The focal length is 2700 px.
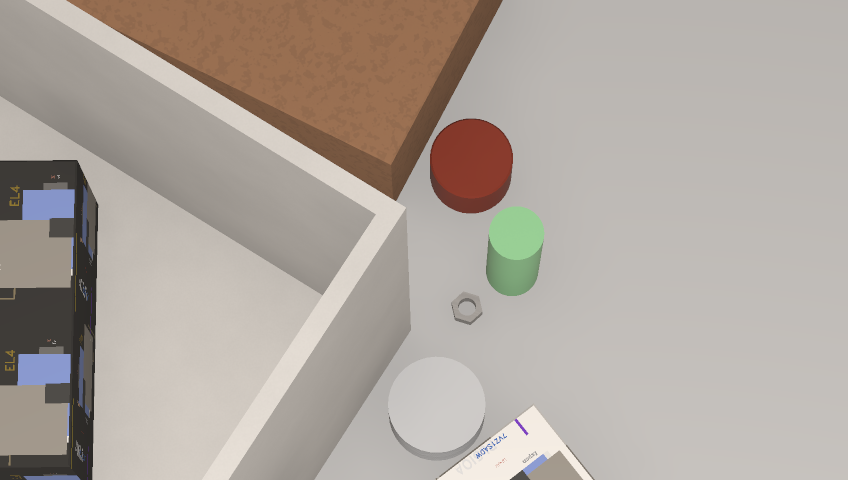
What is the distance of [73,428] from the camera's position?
1.156m

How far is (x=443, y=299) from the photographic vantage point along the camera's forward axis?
1243 mm

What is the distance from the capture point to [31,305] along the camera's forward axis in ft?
3.806

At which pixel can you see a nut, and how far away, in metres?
[471, 299], 1.236 metres

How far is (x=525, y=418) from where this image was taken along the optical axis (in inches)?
47.27

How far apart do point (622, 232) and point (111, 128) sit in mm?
244

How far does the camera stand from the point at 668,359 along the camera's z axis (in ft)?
4.053

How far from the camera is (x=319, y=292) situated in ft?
4.063

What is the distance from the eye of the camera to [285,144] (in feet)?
3.386

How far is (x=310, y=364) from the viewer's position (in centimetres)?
102.6

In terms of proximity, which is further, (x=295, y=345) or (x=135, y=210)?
(x=135, y=210)

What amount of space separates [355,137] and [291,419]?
173mm

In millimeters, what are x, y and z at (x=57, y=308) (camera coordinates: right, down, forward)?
(-157, 29, 1160)

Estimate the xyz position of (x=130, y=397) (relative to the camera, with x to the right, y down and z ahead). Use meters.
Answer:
(-0.134, 0.072, 1.229)

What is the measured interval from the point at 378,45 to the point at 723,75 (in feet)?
0.579

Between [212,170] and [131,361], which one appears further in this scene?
[131,361]

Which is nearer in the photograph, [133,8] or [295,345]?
[295,345]

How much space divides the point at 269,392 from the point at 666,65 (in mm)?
342
